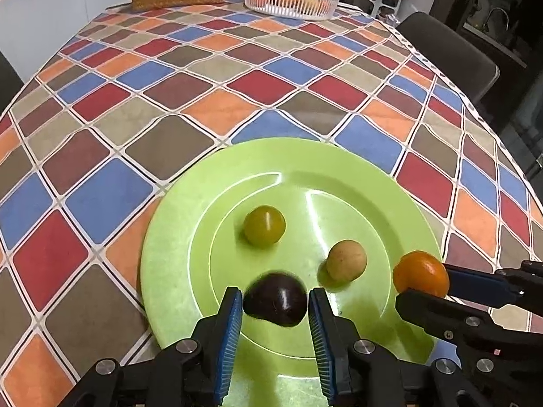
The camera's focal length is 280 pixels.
Determine whether the small yellow fruit at pixel (346, 261) is narrower than 5 cm.
1: No
2: Yes
2: Yes
For the dark purple fruit at pixel (277, 298) and the green plate at pixel (331, 197), which is farther from the camera?
1: the dark purple fruit
2: the green plate
2: the green plate
What's the straight distance from the small yellow fruit at pixel (346, 261) over to the dark purple fruit at pixel (277, 298)?
1: 11.9 cm
2: 3.4 cm
3: 7.8 cm
4: 5.1 cm
3: 7.8 cm
